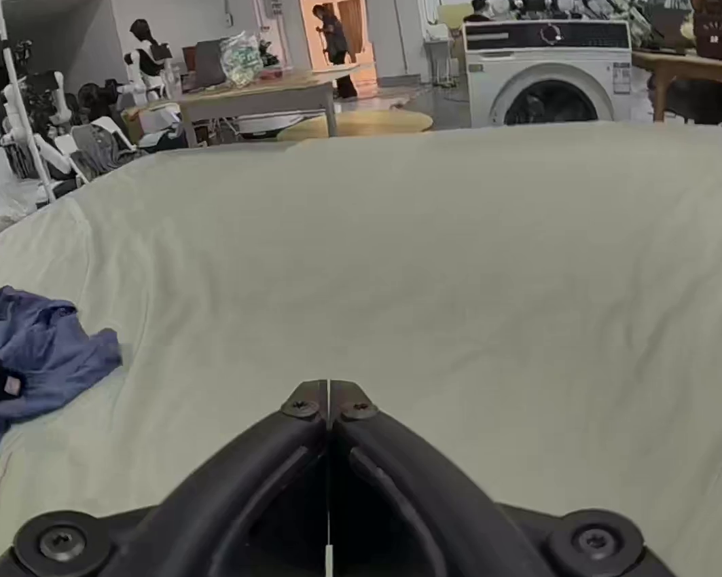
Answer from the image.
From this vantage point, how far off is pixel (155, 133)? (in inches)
130.0 in
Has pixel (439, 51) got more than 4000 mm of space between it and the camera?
Yes
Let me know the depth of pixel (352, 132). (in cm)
165.1 cm
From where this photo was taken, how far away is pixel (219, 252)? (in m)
0.511 m
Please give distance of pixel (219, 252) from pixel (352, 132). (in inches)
52.3 in
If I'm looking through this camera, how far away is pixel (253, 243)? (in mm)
523 mm
